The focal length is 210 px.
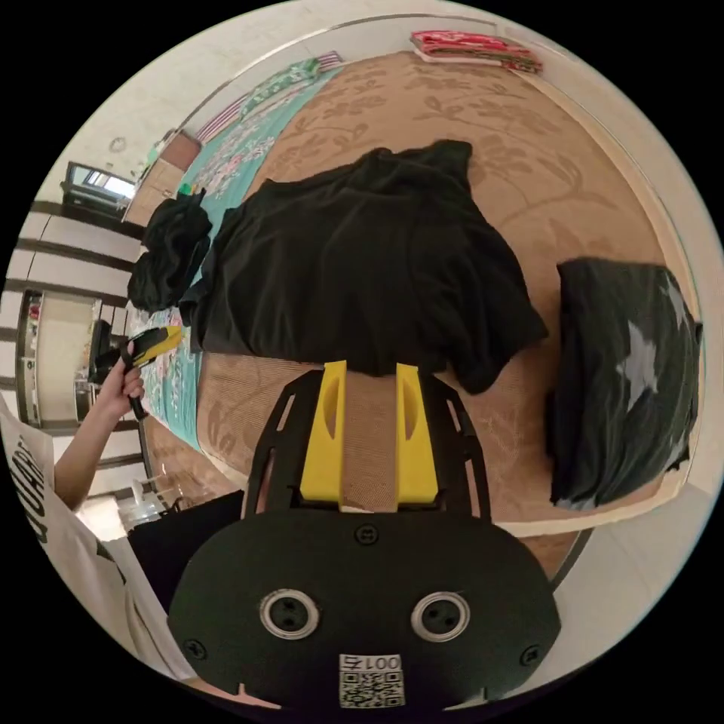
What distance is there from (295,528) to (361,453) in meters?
0.19

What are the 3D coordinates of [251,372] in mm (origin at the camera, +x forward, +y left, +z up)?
(303, 177, -5)

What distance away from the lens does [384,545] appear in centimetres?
4.2

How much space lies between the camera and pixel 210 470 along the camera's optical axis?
1251mm

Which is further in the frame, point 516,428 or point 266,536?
point 516,428

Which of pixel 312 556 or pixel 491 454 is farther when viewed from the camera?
pixel 491 454

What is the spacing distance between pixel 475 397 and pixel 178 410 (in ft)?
1.97

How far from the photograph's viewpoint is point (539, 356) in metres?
0.17

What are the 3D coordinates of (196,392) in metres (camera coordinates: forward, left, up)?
(0.354, 0.346, -0.047)

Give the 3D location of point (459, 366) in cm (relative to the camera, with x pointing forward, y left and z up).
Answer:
(19.0, -9.0, 0.3)

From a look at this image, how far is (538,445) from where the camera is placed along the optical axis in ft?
0.54

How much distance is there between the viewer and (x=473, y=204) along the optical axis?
0.626ft

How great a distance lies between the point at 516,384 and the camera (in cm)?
18.2

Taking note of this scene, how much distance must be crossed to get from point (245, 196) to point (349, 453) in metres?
0.61

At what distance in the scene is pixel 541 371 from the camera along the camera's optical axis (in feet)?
0.57

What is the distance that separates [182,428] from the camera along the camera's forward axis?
1.233 feet

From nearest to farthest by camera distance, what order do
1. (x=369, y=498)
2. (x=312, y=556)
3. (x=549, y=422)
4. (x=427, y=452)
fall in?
(x=312, y=556), (x=427, y=452), (x=549, y=422), (x=369, y=498)

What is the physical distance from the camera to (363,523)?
0.05 meters

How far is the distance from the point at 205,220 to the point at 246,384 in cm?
53.1

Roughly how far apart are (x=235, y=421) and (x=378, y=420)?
23.5 cm

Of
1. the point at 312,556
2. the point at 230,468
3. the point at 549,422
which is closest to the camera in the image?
the point at 312,556

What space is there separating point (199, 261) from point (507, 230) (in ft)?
2.09

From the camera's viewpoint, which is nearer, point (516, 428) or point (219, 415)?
point (516, 428)
